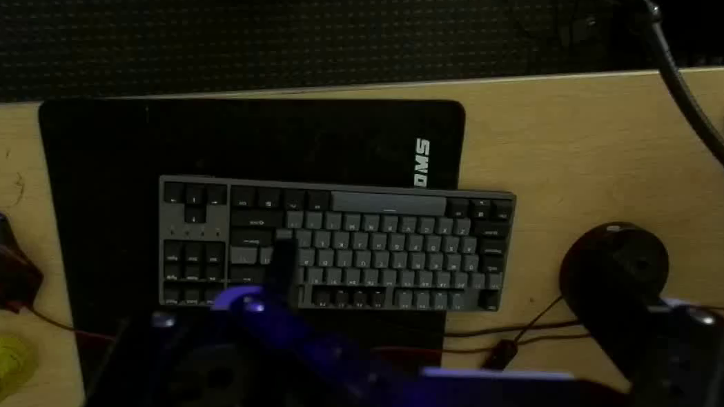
How far away from the viewer does pixel (65, 192) sit?
[A] 0.83 metres
[B] 0.15 metres
[C] 0.48 metres
[D] 0.27 metres
[C]
Checking: how far is pixel (438, 240) from my camera right now?
[A] 0.54 metres
[B] 0.28 metres
[A]
Of the rectangular keyboard at (348, 249) and pixel (355, 356), which lies nearer to the camera?
[A] the rectangular keyboard at (348, 249)
[B] pixel (355, 356)
[B]
depth from camera for pixel (417, 366)
[A] 0.59 metres
[B] 0.30 metres
[A]
